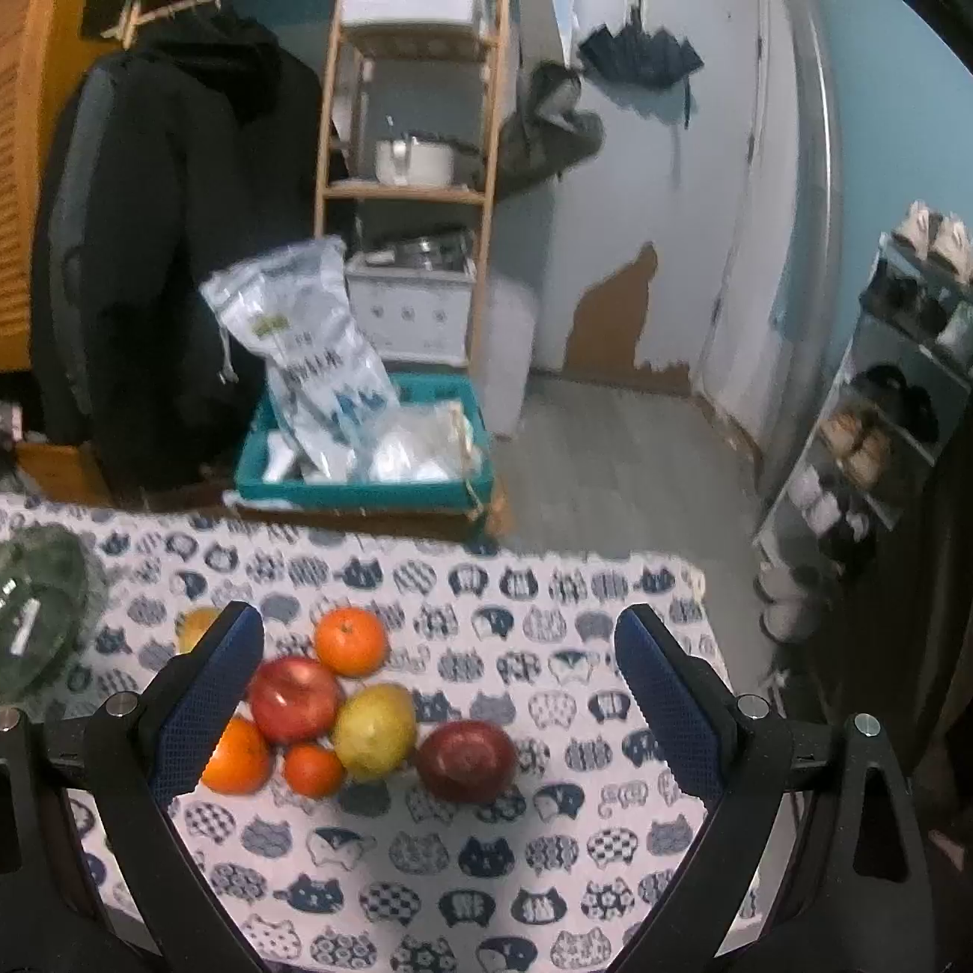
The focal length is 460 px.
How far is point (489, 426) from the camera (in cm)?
131.5
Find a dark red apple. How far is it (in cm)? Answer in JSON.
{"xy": [467, 760], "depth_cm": 27.5}
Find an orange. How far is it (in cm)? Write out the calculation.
Pixel: (352, 641)
Edge pixels: (313, 646), (389, 637)
Size in pixels = √((389 − 313)² + (646 − 637)²) = 77 px
Physical size ≈ 6.3 cm
Depth = focal length × physical size ÷ size in pixels = 460 × 6.3 ÷ 77 = 37.6 cm
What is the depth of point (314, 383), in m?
0.617
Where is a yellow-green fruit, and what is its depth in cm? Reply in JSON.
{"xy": [376, 730], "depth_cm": 28.9}
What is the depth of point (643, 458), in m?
1.344
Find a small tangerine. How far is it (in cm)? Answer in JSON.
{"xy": [314, 770], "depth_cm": 27.6}
